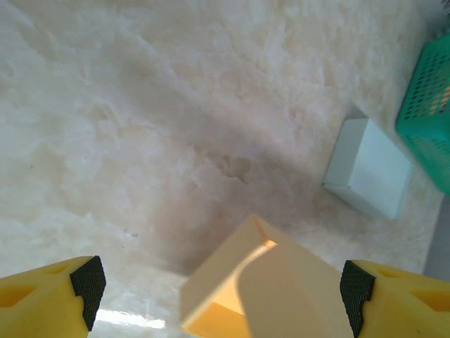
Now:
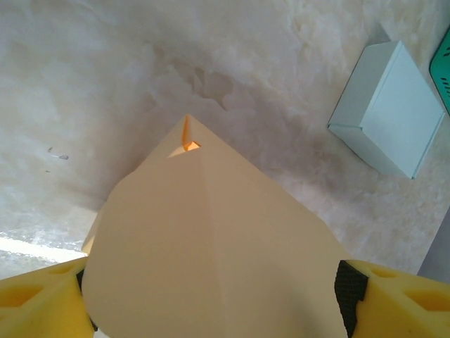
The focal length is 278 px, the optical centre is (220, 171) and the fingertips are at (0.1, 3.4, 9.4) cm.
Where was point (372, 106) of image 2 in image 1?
[355, 169]
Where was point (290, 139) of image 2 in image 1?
[294, 199]
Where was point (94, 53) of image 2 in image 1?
[155, 158]
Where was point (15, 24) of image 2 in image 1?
[107, 147]
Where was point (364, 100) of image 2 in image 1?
[349, 164]
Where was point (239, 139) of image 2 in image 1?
[257, 204]
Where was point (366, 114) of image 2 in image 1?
[352, 176]
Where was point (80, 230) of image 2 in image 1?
[144, 292]
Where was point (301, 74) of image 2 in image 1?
[299, 149]
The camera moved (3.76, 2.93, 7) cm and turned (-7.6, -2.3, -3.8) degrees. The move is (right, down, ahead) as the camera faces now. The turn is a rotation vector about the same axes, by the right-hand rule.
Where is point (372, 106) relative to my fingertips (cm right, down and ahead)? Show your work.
In image 1: (355, 169)
Lens distortion: small
Without the rotation = (355, 169) rotated by (7.6, 2.3, 3.8) degrees = (371, 141)
Parallax in y = 141 - 106 = 35 px
Pixels from centre = 141 - 171 = -30 px
Depth = (focal length * move down - pixels from centre * move ahead) / parallax = (278 * 2.93 - (-30) * 7) / 35 = (814.54 - (-210)) / 35 = 1024.54 / 35 = 29.3 cm
Right of the camera: about 16.2 cm
Down from the camera: about -6.8 cm
From the fingertips = (right, down, depth) - fingertips = (16.2, -6.8, 29.3) - (0.1, 3.4, 9.4) = (16.1, -10.2, 19.9) cm
Would closing now pinch that exact spot? no
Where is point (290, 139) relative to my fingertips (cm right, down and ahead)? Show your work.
In image 1: (294, 199)
Lens distortion: small
Without the rotation = (294, 199) rotated by (7.6, 2.3, 3.8) degrees = (305, 167)
Parallax in y = 167 - 139 = 28 px
Pixels from centre = 167 - 171 = -4 px
Depth = (focal length * move down - pixels from centre * move ahead) / parallax = (278 * 2.93 - (-4) * 7) / 28 = (814.54 - (-28)) / 28 = 842.54 / 28 = 30.1 cm
Right of the camera = (x - centre x) * depth / focal length = (290 - 220) * 30.1 / 278 = 7.6 cm
Down from the camera = (y - centre y) * depth / focal length = (139 - 171) * 30.1 / 278 = -3.5 cm
From the fingertips = (right, down, depth) - fingertips = (7.6, -3.5, 30.1) - (0.1, 3.4, 9.4) = (7.5, -6.9, 20.7) cm
Would closing now pinch that exact spot? no
